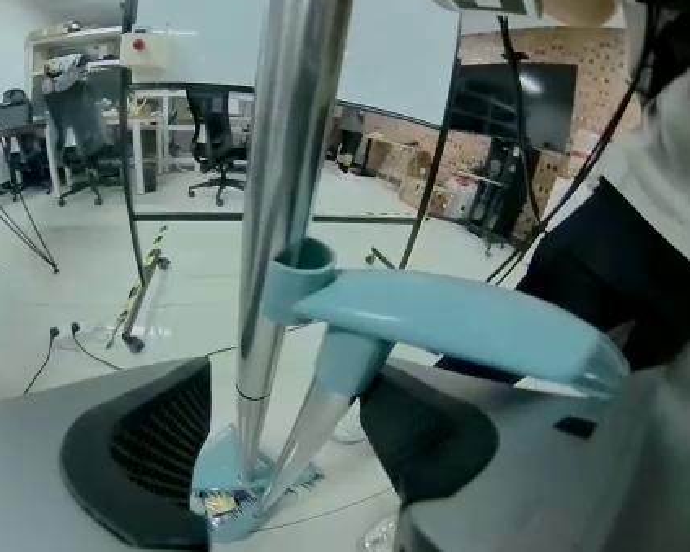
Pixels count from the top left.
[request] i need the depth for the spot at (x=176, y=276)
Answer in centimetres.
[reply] 99.0 centimetres.
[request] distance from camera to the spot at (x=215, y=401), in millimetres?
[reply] That's 618 millimetres.
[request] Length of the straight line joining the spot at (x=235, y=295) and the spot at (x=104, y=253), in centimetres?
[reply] Looks like 83.5 centimetres.
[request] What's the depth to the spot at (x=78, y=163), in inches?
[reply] 42.6 inches, roughly.
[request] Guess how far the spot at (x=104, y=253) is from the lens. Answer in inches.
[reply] Approximately 36.7 inches.
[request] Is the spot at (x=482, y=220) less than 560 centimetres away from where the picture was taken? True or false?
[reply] True.
